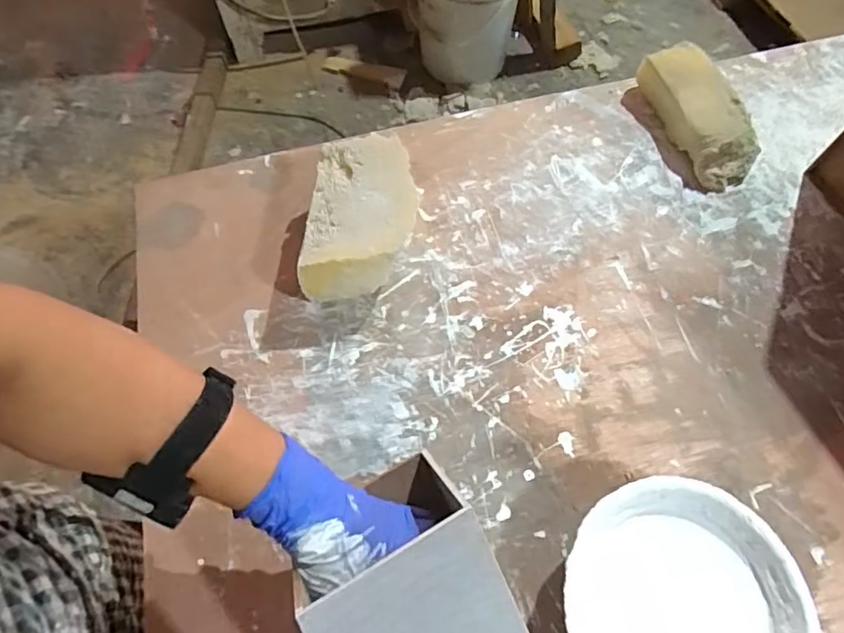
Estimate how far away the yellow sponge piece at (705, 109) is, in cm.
66.4
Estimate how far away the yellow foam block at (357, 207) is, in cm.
55.6
